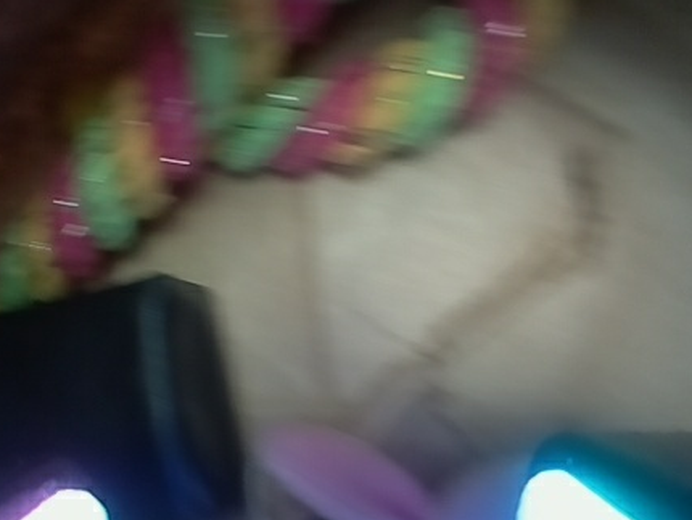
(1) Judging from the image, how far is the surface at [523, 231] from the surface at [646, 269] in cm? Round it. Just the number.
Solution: 3
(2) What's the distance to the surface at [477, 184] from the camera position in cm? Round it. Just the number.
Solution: 13
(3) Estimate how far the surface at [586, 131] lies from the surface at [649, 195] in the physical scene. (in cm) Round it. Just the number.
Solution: 2
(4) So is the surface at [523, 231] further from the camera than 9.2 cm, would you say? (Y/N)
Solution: Y
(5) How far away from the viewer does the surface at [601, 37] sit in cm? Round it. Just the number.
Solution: 13
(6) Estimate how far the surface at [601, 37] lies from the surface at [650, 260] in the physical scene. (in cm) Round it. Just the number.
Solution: 5
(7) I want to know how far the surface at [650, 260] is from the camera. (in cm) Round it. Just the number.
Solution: 12
